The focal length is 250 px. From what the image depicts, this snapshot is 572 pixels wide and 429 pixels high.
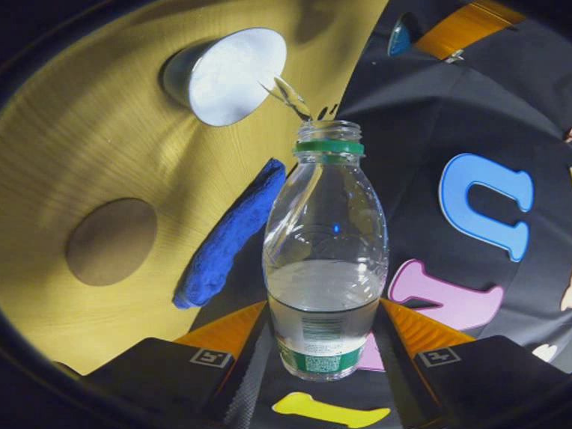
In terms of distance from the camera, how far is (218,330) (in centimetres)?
10.7

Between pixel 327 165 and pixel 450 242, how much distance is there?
0.499 m

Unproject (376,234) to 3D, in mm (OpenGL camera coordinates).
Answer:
(40, -10, -100)

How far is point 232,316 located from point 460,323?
61.1 centimetres

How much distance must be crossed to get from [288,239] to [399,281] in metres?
0.466

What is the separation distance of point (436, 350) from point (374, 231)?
6.6cm

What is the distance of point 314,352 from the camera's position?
0.111m

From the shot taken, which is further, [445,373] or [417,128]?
[417,128]

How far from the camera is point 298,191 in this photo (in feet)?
0.340

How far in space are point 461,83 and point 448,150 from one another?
0.194 m

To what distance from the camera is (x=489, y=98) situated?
32.7cm

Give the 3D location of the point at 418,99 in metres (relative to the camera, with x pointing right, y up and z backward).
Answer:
(0.273, 0.285, -0.397)

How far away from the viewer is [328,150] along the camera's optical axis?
0.098 m

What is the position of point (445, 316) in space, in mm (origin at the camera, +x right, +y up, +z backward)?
(378, -288, -435)

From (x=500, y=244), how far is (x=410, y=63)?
1.744 feet

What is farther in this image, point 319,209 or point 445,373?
point 319,209

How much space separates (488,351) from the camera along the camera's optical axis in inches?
2.07

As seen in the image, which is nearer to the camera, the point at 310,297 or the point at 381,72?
the point at 310,297

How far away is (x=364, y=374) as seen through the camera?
1.348 feet

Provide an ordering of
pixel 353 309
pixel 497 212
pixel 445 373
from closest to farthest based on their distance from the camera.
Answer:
pixel 445 373
pixel 353 309
pixel 497 212

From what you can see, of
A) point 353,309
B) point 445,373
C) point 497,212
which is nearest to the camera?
point 445,373

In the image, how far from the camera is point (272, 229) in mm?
111

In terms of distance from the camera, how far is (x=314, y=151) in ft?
0.328
